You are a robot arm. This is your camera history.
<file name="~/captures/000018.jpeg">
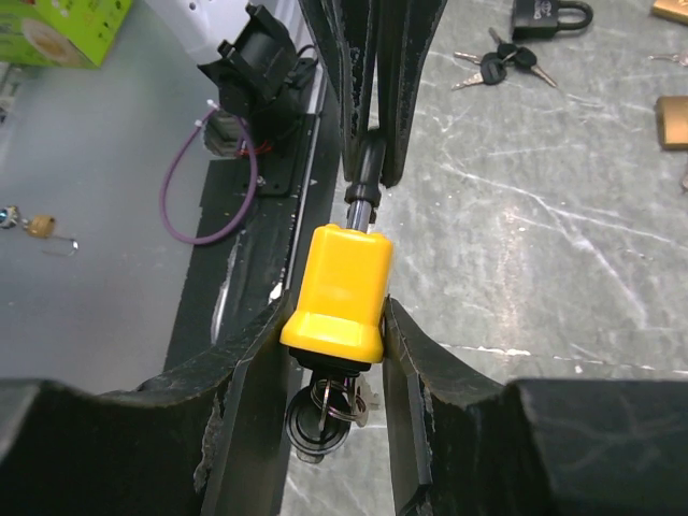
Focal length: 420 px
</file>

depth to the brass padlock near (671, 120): 419 millimeters.
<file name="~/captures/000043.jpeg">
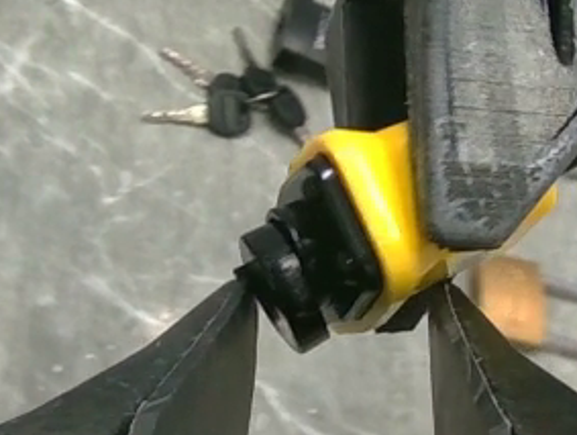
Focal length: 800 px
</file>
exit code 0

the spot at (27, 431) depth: 85 millimeters.
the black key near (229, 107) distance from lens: 477 millimeters.
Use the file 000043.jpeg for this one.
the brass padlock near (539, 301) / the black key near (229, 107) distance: 221 millimeters.
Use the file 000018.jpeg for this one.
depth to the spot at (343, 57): 121 millimeters.
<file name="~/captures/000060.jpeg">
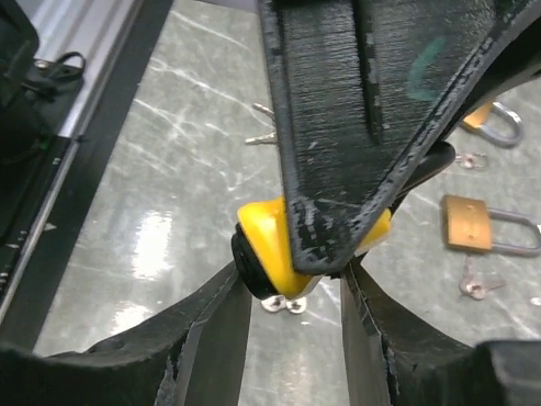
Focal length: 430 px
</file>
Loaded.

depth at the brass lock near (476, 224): 416 millimeters.
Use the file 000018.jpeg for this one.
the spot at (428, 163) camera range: 475 millimeters.
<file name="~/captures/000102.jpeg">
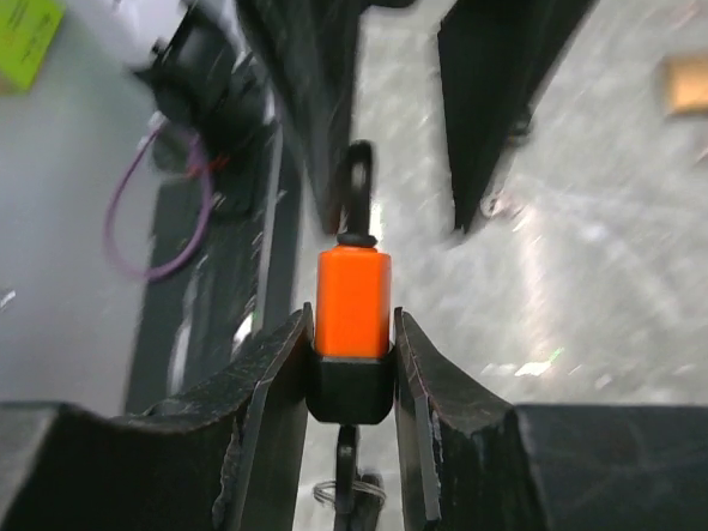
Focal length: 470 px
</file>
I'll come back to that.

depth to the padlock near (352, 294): 115 millimeters.
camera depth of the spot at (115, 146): 557 millimeters.
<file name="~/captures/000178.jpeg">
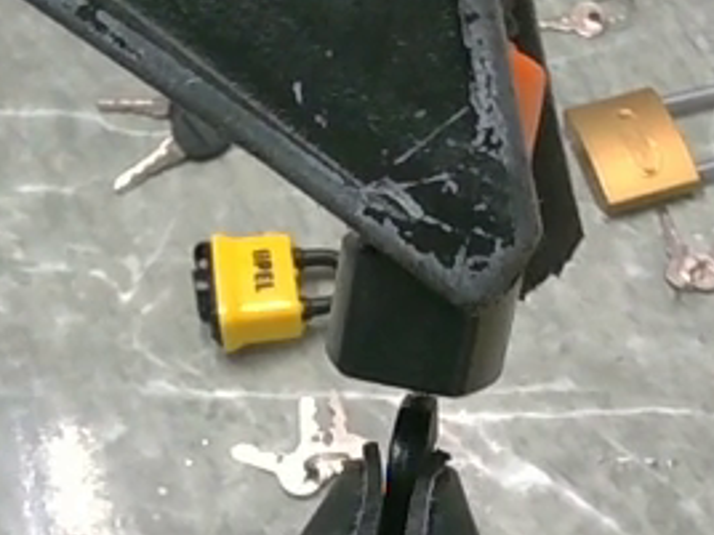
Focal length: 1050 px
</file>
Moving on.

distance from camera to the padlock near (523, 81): 128 millimeters.
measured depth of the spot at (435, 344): 125 millimeters.
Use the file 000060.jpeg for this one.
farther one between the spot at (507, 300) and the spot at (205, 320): The spot at (507, 300).
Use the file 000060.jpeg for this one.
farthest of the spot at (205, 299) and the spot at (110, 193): The spot at (110, 193).
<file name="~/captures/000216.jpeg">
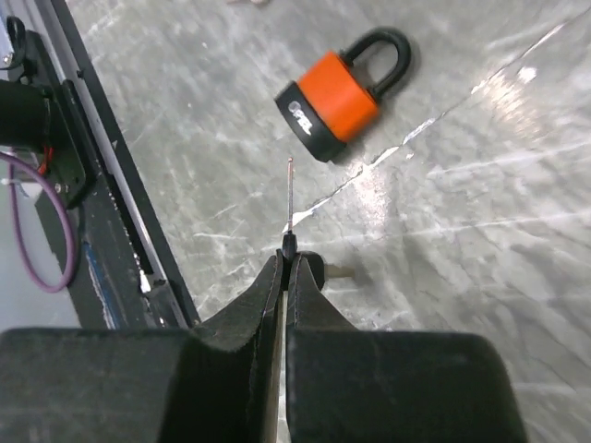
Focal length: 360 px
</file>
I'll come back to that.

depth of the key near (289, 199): 223 millimeters.
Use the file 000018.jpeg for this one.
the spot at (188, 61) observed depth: 606 millimeters.
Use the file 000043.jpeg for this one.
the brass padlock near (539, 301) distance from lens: 480 millimeters.
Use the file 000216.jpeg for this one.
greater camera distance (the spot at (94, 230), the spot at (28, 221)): The spot at (28, 221).
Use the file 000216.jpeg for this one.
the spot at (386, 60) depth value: 193 millimeters.
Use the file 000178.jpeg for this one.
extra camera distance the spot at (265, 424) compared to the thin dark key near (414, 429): 296 millimeters.
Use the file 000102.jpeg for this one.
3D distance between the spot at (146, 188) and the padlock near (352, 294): 473 millimeters.
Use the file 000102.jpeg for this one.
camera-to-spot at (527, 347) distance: 369 millimeters.
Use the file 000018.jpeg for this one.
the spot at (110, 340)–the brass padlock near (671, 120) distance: 644 millimeters.
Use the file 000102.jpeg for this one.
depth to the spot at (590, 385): 348 millimeters.
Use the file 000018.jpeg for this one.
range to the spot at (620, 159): 431 millimeters.
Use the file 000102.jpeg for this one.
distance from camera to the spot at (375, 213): 444 millimeters.
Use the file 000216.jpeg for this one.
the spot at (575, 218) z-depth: 153 millimeters.
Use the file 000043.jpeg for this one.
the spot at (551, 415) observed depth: 84 millimeters.
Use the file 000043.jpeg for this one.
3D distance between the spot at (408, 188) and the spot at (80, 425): 58 millimeters.
